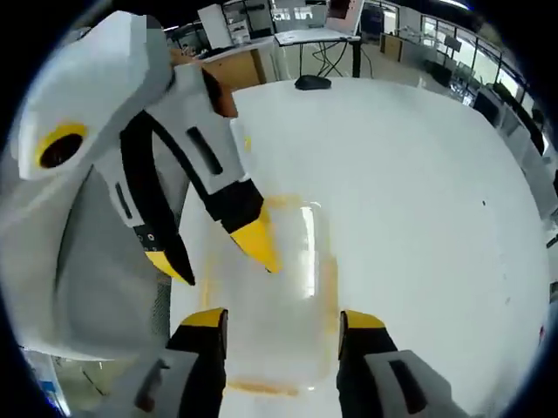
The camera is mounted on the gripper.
<question>How much distance separates the camera from the container located at (x=269, y=296)? Roughly is fine.</question>
<answer>21cm</answer>
<question>Which object has the greater depth, the point at (x=275, y=112) or the point at (x=166, y=160)?</question>
<answer>the point at (x=275, y=112)</answer>
<question>Say the depth of the point at (x=279, y=374). Roughly is fine.</question>
<answer>16cm</answer>
<question>Distance from camera to the point at (x=147, y=335): does it exceed 7cm? Return a boolean.</question>
<answer>true</answer>
<question>Please tell me whether the point at (x=276, y=113) or the point at (x=224, y=234) is farther from the camera.</question>
<answer>the point at (x=276, y=113)</answer>
<question>What depth would a depth sensor at the camera report for the point at (x=280, y=268)? Roughly is fine.</question>
<answer>22cm</answer>
